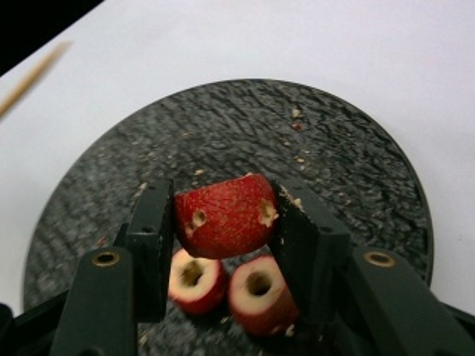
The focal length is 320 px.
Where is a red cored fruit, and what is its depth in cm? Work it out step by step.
Location: (226, 214)
Opposite edges: (176, 233), (275, 206)
Size in pixels = sqrt((275 - 176)**2 + (233 - 206)**2) = 103 px
True size ~ 2.9 cm
Depth = focal length * true size / size in pixels = 320 * 2.9 / 103 = 9.0 cm
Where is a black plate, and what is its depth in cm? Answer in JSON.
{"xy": [233, 128], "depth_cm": 21.1}
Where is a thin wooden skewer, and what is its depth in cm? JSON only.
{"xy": [39, 70], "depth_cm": 42.1}
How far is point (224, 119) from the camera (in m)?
0.216
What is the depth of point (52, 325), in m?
0.062
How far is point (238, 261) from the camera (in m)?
0.160
